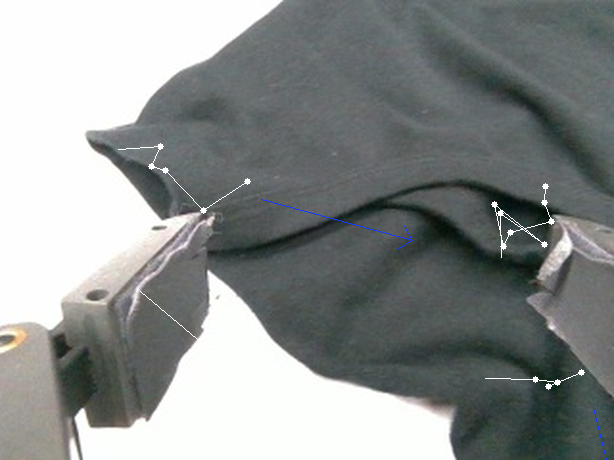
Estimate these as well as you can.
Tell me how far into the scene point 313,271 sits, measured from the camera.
14.5 cm

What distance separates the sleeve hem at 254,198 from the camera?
16.2 cm

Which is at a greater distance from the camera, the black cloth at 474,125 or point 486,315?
the black cloth at 474,125

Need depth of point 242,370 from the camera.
14.1 cm

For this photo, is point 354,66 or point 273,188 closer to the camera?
point 273,188

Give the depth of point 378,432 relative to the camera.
12.6 cm

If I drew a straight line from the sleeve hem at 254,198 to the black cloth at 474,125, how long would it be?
10.1 cm

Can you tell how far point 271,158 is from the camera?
17.4 cm

